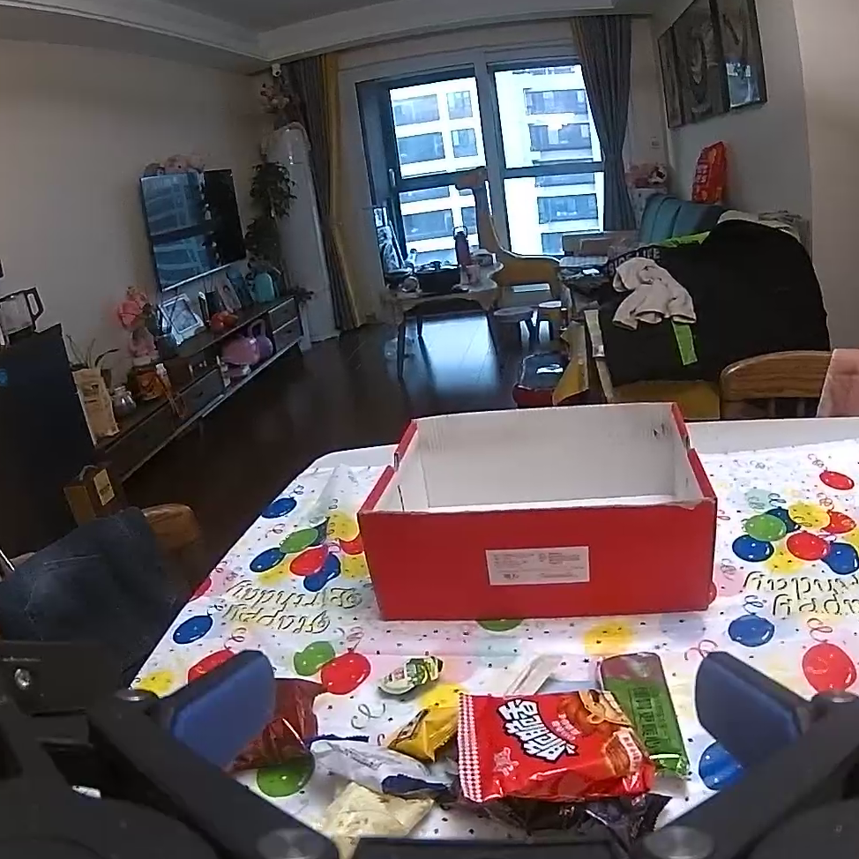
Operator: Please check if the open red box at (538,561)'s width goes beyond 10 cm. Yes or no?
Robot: yes
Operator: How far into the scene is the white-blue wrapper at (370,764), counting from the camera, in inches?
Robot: about 14.5 in
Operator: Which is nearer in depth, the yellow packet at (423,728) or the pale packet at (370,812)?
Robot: the pale packet
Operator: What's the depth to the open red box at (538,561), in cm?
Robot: about 51.9 cm
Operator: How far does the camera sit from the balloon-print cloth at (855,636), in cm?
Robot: about 46.5 cm
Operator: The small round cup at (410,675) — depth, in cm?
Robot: about 48.3 cm
